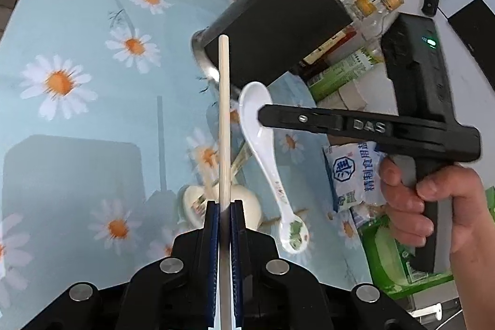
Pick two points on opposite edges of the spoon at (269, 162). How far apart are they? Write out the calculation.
Physical size ≈ 14.2 cm
Edges: (248, 84), (294, 253)
Apparent size = √((294 - 248)² + (253 - 84)²) = 175 px
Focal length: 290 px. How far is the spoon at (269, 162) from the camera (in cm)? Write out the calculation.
Depth = focal length × physical size / apparent size = 290 × 14.2 / 175 = 23.5 cm
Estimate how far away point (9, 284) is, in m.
0.110
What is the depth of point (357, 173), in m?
0.398
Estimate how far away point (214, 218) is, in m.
0.112
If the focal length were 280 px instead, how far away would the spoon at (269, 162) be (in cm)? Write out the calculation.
Depth = focal length × physical size / apparent size = 280 × 14.2 / 175 = 22.7 cm
